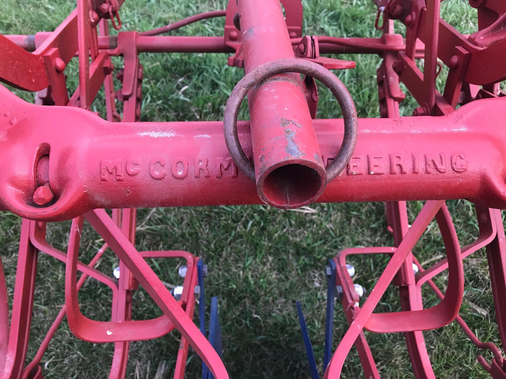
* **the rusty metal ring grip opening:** 9.4 centimeters
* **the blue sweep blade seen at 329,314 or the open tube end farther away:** the blue sweep blade
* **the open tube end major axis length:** 5.2 centimeters
